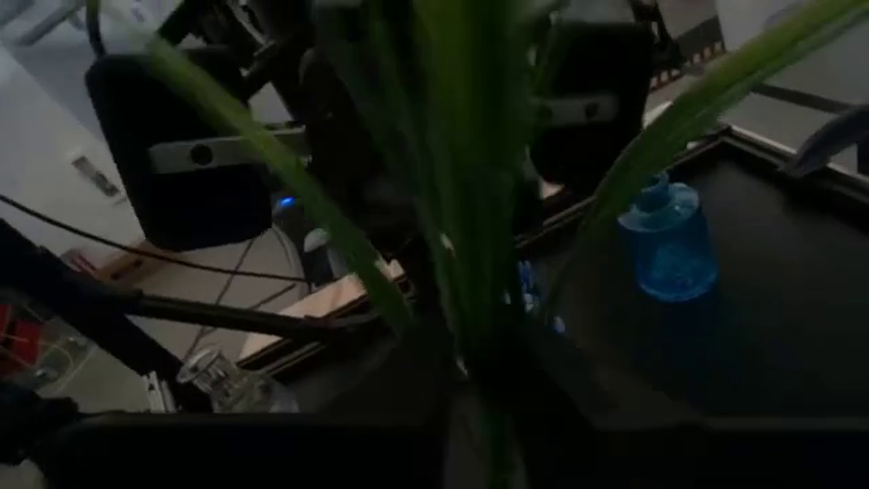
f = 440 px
[request] Across and up/down, how far is the stems near (469, 313) from where the TCP is pointing, in inches?
[reply] 0.2 to the left, 0.4 up
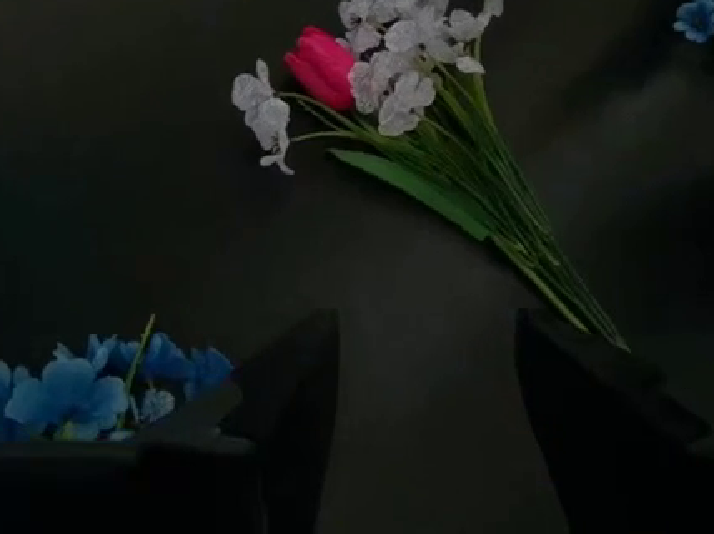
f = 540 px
[request] Across and up/down, how far is the blue spray near (77, 393) from where the TCP is pointing, in inches?
[reply] 4.8 to the left, 2.6 down
